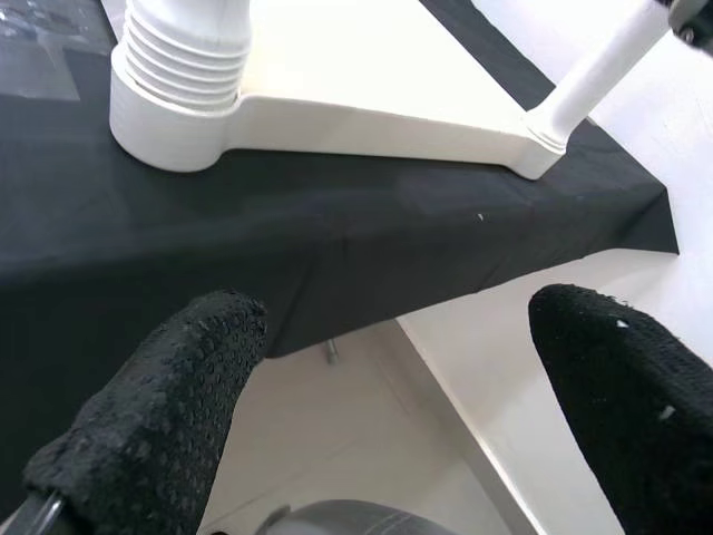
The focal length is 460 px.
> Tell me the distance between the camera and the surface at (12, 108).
183 mm.
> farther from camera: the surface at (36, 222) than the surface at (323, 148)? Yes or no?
No.
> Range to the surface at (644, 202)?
704 mm.
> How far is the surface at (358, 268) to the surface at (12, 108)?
184 mm.
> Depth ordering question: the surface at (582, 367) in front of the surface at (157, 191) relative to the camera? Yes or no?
Yes.
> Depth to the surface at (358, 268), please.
285 mm.
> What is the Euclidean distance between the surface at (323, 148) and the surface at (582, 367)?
222 mm.
